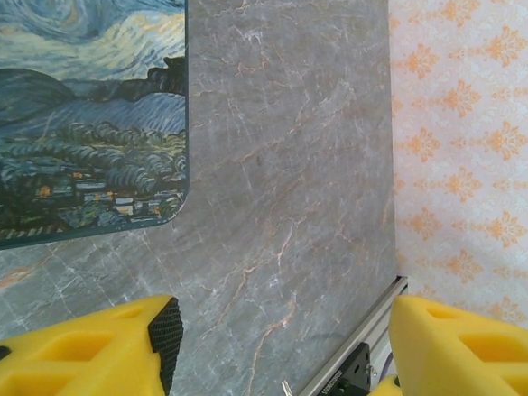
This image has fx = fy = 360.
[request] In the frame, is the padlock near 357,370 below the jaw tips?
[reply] Yes.
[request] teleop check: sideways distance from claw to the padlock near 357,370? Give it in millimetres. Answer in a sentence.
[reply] Lining my fingers up with the padlock near 357,370 takes a sideways move of 94 millimetres to the right.
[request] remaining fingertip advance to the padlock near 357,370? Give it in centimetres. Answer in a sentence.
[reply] In the gripper's forward direction, the gap from the tips to the padlock near 357,370 measures 22.5 centimetres.
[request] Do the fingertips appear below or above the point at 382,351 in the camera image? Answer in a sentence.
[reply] In the camera image, the fingertips are above the point at 382,351.
